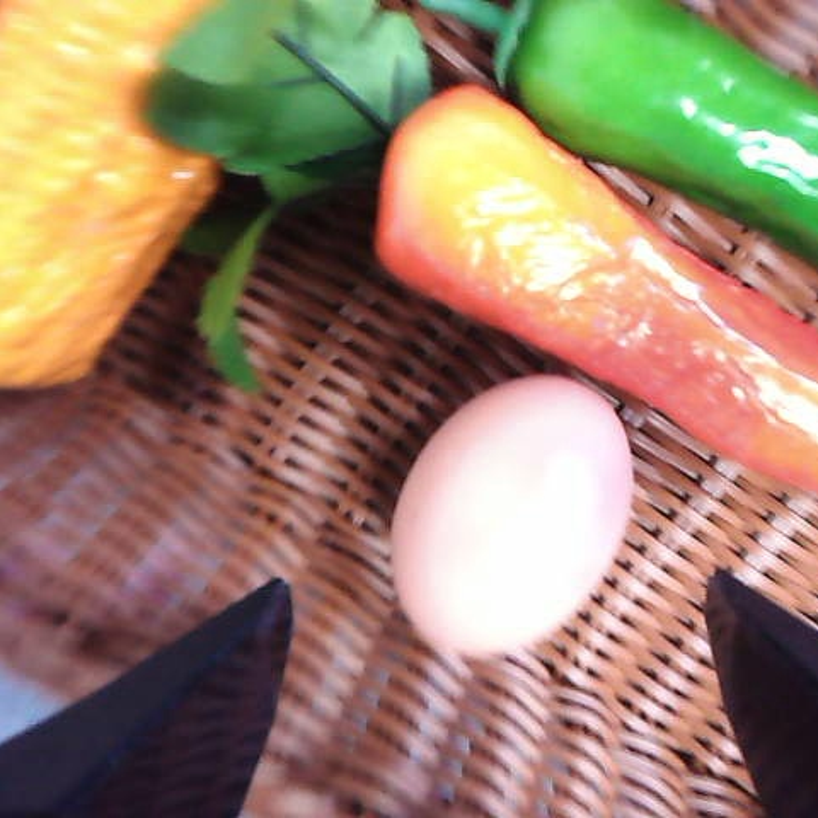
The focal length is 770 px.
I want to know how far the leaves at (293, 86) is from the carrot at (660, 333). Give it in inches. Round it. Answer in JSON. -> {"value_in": 3}
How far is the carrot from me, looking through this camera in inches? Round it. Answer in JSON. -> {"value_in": 6}
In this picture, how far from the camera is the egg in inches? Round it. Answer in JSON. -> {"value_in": 6}
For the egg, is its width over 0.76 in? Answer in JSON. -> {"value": true}
